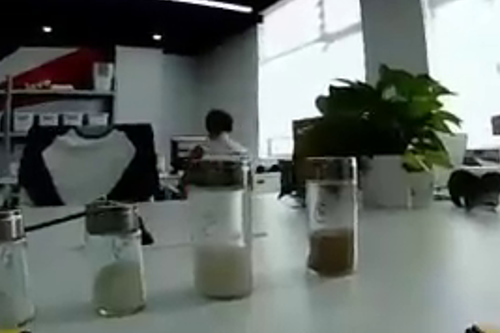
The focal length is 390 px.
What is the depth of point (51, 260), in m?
0.435
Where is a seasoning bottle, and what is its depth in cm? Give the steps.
Pixel: (328, 174)
Opposite edges: (309, 217), (356, 217)
Size in the image = 356 - 309 = 47 px
True size: about 4.8 cm
Distance from the camera = focal length * true size / size in the image = 390 * 4.8 / 47 = 39.8 cm
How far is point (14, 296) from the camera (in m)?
0.234
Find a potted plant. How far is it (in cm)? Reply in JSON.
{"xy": [392, 122], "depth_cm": 90.7}
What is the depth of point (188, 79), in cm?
549.8
